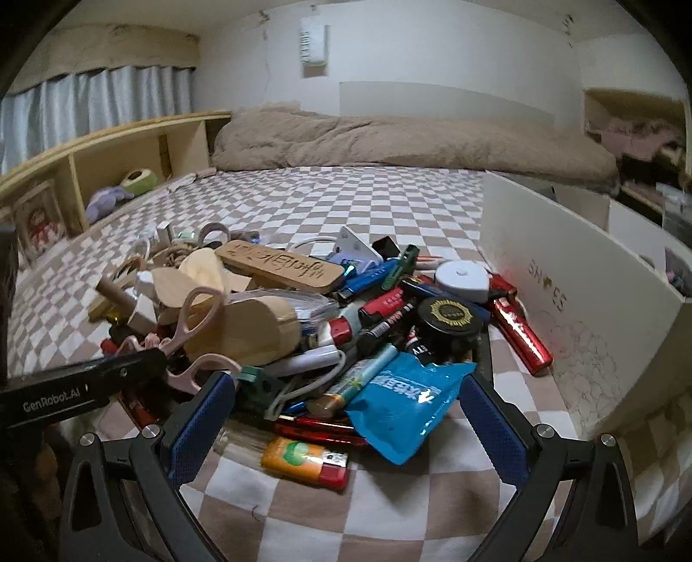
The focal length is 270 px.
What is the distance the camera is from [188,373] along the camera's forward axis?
14.2cm

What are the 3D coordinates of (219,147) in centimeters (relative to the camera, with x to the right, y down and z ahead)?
(-58.3, -68.1, 96.8)

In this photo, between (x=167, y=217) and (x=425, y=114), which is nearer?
(x=167, y=217)

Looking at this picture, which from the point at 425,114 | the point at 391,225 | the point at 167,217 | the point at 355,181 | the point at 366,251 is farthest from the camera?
the point at 425,114

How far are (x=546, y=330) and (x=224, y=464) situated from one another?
252 mm

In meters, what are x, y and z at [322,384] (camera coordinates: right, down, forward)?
(-0.015, 0.049, 0.145)

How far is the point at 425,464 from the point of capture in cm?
12.0

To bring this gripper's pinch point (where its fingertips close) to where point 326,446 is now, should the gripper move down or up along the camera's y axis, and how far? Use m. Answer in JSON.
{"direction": "down", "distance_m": 0.045}

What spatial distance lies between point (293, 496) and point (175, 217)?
664 millimetres

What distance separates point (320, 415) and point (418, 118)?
1220 mm

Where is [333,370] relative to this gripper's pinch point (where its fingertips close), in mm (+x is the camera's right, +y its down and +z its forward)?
(-10, 6, 22)

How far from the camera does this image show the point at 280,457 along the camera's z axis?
12.0 cm

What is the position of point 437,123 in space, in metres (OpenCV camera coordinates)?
(0.366, -0.719, 0.892)

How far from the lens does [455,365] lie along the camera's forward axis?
137 mm

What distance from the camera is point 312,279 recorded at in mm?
230

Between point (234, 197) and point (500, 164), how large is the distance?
94.0cm

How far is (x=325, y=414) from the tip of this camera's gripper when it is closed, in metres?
0.03

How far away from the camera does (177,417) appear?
0.07m

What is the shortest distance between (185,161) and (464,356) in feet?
4.46

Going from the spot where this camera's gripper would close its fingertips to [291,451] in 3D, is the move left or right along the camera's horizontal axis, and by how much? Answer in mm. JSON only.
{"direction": "left", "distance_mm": 32}

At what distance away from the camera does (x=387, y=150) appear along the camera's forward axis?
90.8 cm

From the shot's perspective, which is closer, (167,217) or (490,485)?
(490,485)

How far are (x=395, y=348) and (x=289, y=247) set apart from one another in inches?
9.72

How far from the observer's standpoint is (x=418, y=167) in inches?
35.58

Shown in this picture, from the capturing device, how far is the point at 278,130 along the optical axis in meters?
0.93

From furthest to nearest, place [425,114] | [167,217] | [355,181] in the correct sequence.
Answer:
[425,114], [355,181], [167,217]

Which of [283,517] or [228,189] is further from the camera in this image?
[228,189]
